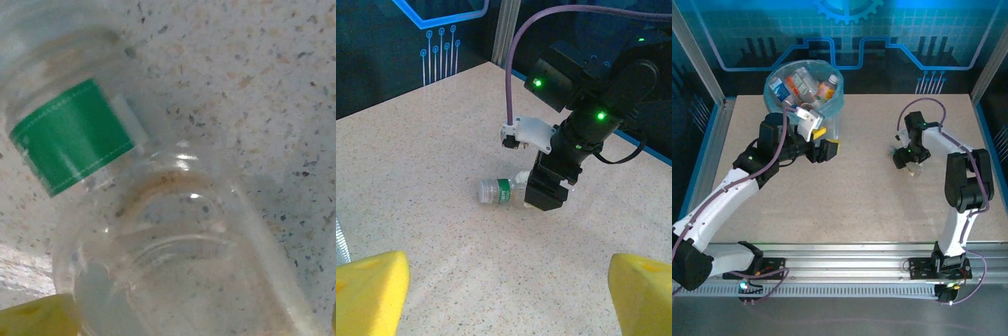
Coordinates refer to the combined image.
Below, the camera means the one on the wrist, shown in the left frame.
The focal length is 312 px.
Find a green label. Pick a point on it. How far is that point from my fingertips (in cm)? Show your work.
Where the fingertips would meet: pixel (204, 309), depth: about 9.3 cm
Green label: pixel (71, 135), depth: about 7.0 cm
Forward = object depth - fingertip depth = 7.0 - 9.3 = -2.3 cm
Right of the fingertips: about -3.0 cm
Down from the fingertips: about -4.8 cm
Straight-line distance = sqrt(forward^2 + right^2 + down^2) = sqrt((-2.3)^2 + (-3.0)^2 + (-4.8)^2) = 6.1 cm
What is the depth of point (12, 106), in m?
0.114
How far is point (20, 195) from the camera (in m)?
0.121
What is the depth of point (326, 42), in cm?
11.6
